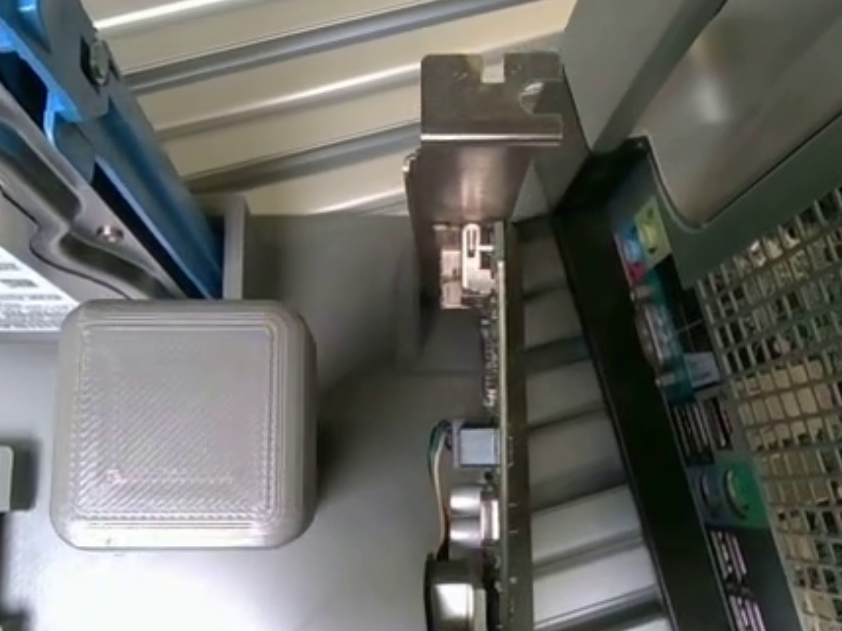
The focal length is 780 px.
Because of the grey tray at [292, 612], which side of the frame is the safe lane, left or right? Return JSON. -> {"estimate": "right"}
If a crop mistakenly cut the grey ribbed block at [181, 421] out of the photo, which half was kept, right or left? Return JSON. -> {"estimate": "right"}
To centre the grey ribbed block at [181, 421] in the photo, should the camera be panned right or left? Return JSON. -> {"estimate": "left"}
Turn the image a quarter turn anticlockwise: which of the blue bracket or the grey ribbed block at [181, 421] is then nearer the left-hand edge? Return JSON. -> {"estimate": "the blue bracket"}
